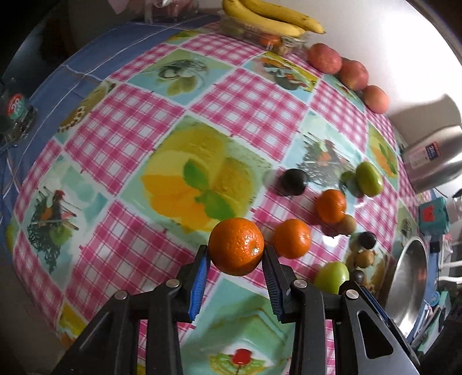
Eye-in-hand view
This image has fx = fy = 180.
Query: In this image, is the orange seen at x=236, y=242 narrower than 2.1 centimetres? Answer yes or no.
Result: no
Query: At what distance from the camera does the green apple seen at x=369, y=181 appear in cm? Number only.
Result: 17.9
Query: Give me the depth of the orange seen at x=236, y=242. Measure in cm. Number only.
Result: 10.4
